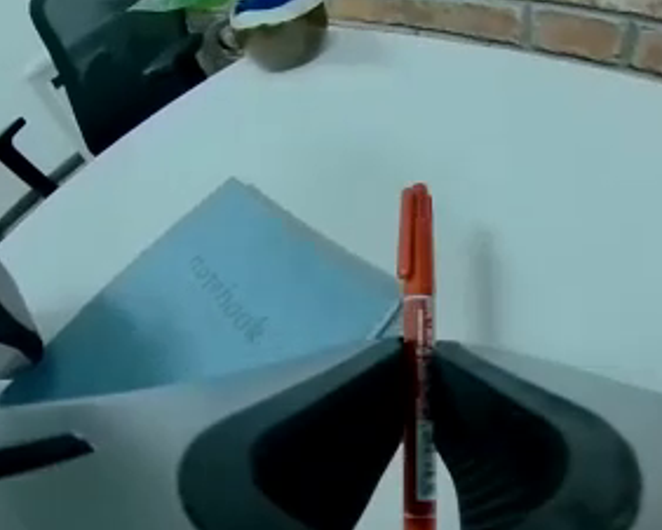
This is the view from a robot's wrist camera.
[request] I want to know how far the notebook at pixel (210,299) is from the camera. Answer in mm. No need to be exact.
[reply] Roughly 188 mm.
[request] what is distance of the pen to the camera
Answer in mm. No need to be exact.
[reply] It's 122 mm away.
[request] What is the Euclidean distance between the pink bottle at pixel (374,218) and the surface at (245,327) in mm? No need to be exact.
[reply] The camera can't see the pink bottle from here.
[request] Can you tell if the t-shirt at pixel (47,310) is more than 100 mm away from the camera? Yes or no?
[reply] I don't see the t-shirt anywhere in the frame.
